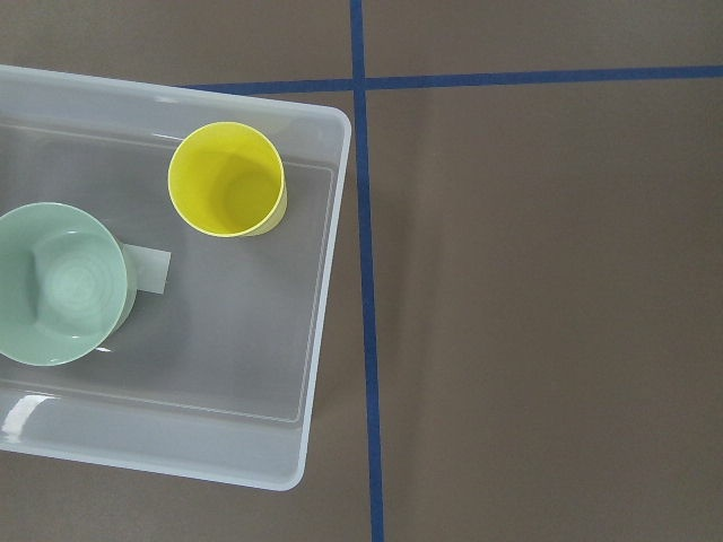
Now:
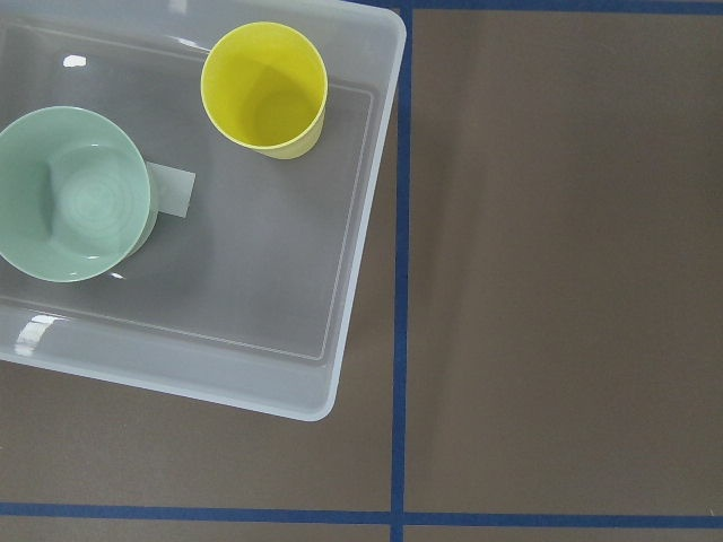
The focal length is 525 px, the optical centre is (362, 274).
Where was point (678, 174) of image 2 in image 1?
[622, 227]
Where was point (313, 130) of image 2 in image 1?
[276, 212]
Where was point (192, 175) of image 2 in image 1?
[168, 254]
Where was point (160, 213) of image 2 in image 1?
[139, 291]
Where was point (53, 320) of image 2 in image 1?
[42, 399]
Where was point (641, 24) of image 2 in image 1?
[576, 91]
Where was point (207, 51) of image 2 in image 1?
[176, 143]
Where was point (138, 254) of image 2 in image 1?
[120, 331]
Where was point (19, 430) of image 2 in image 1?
[12, 507]
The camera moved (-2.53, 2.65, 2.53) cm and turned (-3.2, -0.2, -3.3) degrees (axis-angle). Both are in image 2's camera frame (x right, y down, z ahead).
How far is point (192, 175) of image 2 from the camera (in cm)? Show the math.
Match in image 1: (168, 254)
Lens distortion: small
Corrected for the turn = (168, 254) rotated by (3.2, 0.2, 3.3) degrees = (172, 213)
Shift in y = 213 - 175 = 38 px
Pixels from centre = 213 - 274 = -61 px
Depth = (focal length * move down - pixels from centre * move ahead) / shift = (525 * 2.65 - (-61) * 2.53) / 38 = (1391.25 - (-154.33)) / 38 = 1545.58 / 38 = 40.7 cm
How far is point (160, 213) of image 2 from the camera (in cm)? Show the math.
Match in image 1: (139, 291)
Lens distortion: small
Corrected for the turn = (139, 291) rotated by (3.2, 0.2, 3.3) degrees = (141, 249)
Shift in y = 249 - 213 = 36 px
Pixels from centre = 249 - 274 = -25 px
Depth = (focal length * move down - pixels from centre * move ahead) / shift = (525 * 2.65 - (-25) * 2.53) / 36 = (1391.25 - (-63.25)) / 36 = 1454.5 / 36 = 40.4 cm
